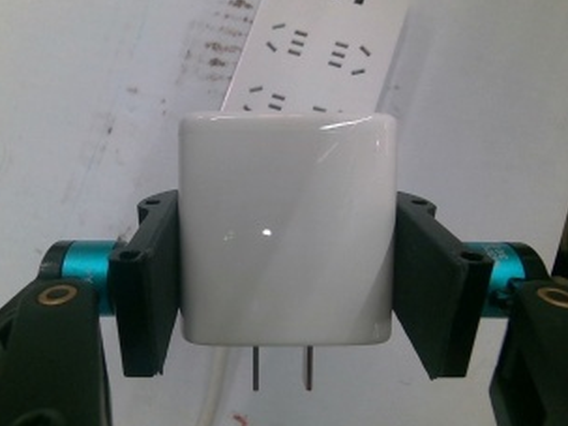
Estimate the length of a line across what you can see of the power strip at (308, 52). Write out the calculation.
Actual span ~ 8.9 cm
Opposite edges: (242, 52), (392, 52)
Apparent span = 392 - 242 = 150 px
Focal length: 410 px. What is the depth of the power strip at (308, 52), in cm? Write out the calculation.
Depth = focal length * actual span / apparent span = 410 * 8.9 / 150 = 24.3 cm
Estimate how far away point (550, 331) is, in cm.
6.0
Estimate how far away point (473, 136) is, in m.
0.257
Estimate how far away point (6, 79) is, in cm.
28.9
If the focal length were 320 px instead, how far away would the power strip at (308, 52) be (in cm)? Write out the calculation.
Depth = focal length * actual span / apparent span = 320 * 8.9 / 150 = 19.0 cm
